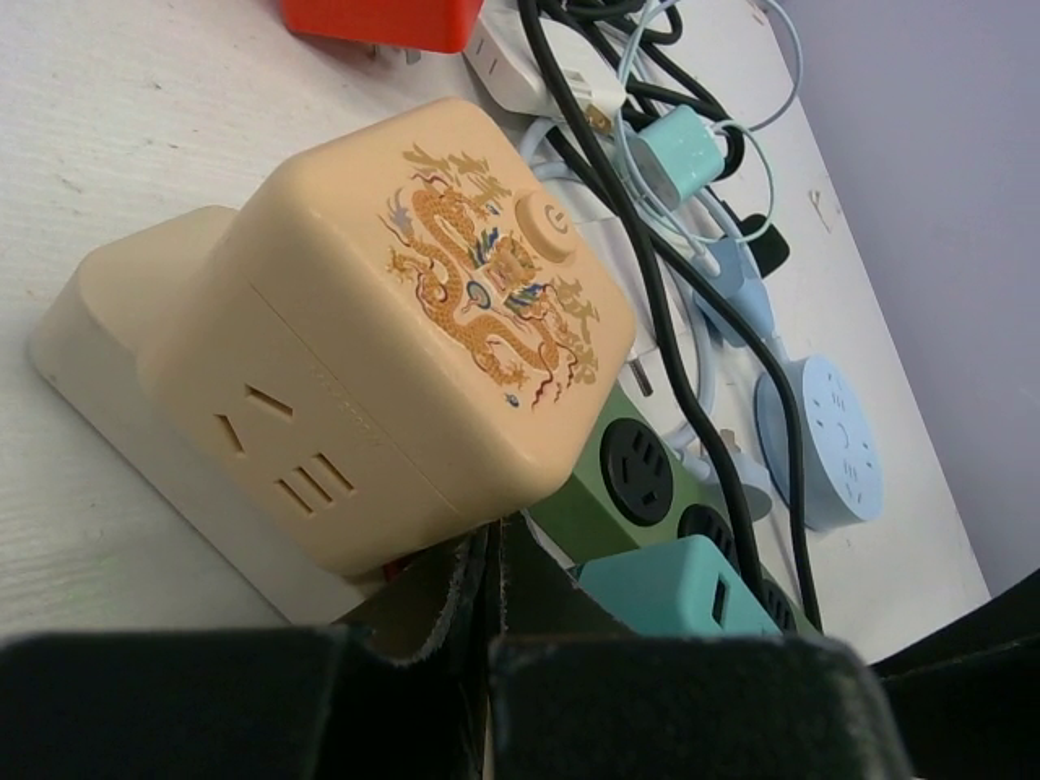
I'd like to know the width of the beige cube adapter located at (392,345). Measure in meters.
0.056
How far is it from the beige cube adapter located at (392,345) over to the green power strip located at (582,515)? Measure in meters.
0.136
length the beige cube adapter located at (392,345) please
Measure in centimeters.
9.8
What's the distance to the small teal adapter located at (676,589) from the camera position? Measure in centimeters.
12.5
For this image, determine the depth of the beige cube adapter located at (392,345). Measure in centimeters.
8.1
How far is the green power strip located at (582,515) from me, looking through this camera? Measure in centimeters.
20.4
